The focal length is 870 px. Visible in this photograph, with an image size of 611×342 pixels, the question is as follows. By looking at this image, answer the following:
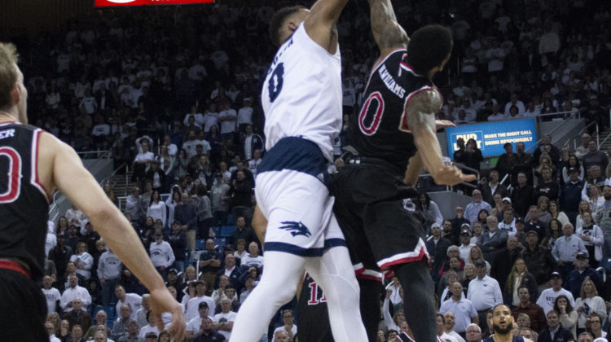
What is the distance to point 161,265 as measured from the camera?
18.4 meters

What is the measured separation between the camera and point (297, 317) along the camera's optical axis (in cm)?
561

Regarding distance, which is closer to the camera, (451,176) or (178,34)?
(451,176)

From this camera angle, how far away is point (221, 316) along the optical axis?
51.1 feet

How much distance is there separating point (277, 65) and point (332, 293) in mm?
1544

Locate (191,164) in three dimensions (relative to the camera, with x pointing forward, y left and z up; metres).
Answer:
(22.64, 2.97, 0.18)

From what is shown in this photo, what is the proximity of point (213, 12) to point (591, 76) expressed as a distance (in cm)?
1388

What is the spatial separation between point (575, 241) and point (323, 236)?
11496 mm

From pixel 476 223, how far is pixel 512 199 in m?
1.76

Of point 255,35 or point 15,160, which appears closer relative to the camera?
point 15,160

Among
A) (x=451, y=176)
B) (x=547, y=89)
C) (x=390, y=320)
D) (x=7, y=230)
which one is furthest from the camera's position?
(x=547, y=89)

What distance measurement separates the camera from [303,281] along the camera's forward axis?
5.73 meters

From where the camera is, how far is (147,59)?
28875 mm

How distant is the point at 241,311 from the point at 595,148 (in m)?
15.1

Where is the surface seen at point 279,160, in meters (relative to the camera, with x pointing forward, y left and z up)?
(5.07, 0.16, 0.06)

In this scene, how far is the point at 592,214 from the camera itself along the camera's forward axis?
52.7ft

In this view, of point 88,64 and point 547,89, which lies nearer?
point 547,89

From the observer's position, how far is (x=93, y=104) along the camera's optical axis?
2736 centimetres

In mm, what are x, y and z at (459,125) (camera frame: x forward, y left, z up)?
(22266, -3971, 1163)

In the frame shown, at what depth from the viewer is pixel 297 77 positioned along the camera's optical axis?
17.3 feet

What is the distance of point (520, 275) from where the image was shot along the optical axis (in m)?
14.9

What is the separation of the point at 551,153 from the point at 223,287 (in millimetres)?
7855

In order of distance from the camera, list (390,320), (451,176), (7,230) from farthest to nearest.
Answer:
(390,320), (451,176), (7,230)
